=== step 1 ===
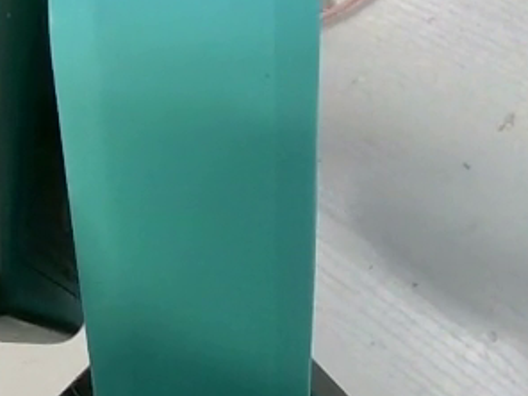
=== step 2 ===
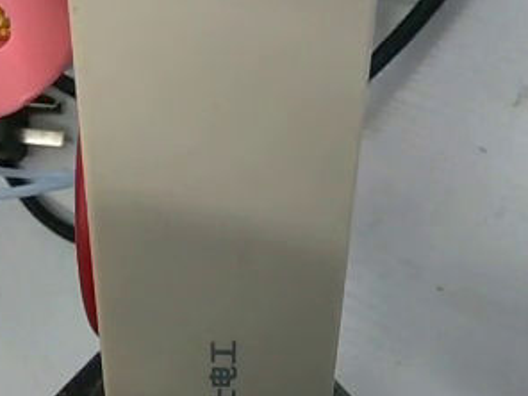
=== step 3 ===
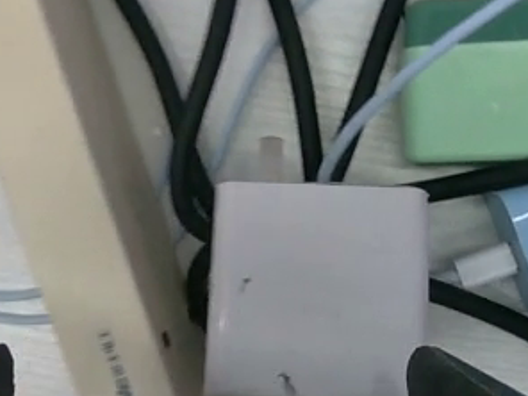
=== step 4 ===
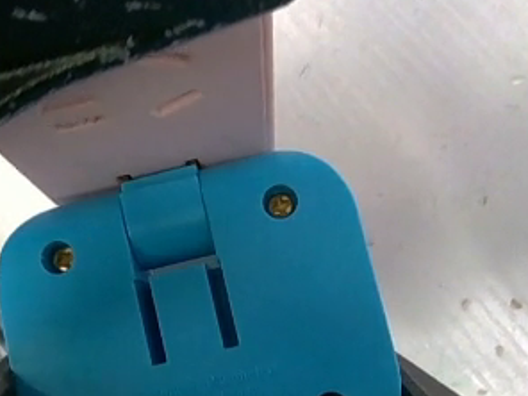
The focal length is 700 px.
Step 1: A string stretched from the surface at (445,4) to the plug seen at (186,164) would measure 20.9 centimeters.
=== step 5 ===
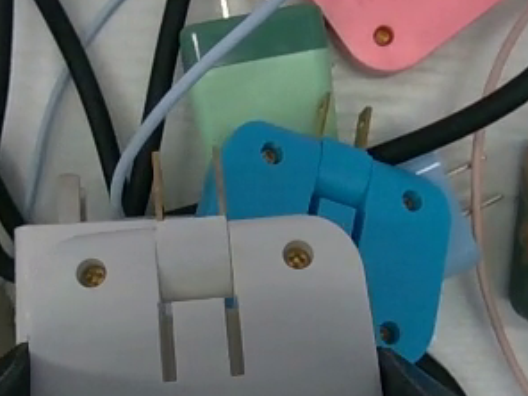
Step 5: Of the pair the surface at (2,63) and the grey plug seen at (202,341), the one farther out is the surface at (2,63).
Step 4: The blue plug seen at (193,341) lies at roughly 11.5 centimeters from the camera.
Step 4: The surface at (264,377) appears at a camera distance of 11.3 centimeters.
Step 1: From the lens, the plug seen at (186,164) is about 8.2 centimeters away.
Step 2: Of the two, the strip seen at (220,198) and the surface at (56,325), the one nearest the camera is the strip seen at (220,198).
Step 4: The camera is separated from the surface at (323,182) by 12.0 centimeters.
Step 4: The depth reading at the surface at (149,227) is 11.9 centimeters.
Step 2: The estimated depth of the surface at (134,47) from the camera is 7.0 centimeters.
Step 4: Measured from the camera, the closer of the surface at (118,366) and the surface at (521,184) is the surface at (118,366).
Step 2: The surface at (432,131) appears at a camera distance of 24.8 centimeters.
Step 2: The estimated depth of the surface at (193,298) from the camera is 8.0 centimeters.
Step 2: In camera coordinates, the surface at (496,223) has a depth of 23.8 centimeters.
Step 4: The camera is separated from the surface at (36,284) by 11.8 centimeters.
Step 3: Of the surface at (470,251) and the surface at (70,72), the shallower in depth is the surface at (70,72).
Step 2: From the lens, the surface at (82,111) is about 7.2 centimeters away.
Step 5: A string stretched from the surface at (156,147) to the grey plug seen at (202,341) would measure 9.4 centimeters.
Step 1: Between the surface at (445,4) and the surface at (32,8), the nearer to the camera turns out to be the surface at (32,8).
